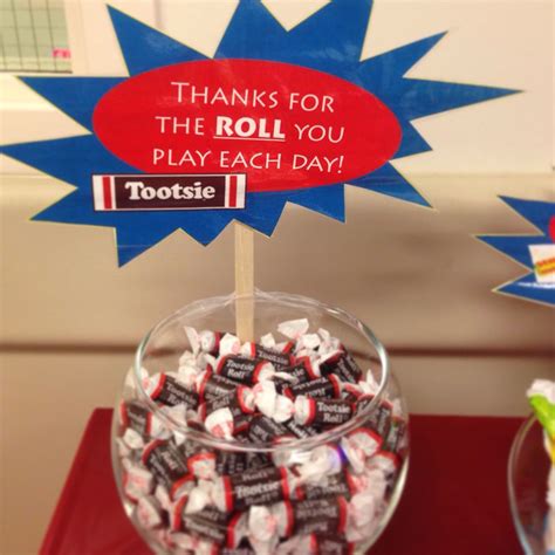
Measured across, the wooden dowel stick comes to 1 cm.
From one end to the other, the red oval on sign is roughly 16 cm.
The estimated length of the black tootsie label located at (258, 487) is 3 cm.
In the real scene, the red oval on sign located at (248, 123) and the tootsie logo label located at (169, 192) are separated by 6 cm, point to point.
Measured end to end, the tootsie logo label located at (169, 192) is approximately 8 cm.
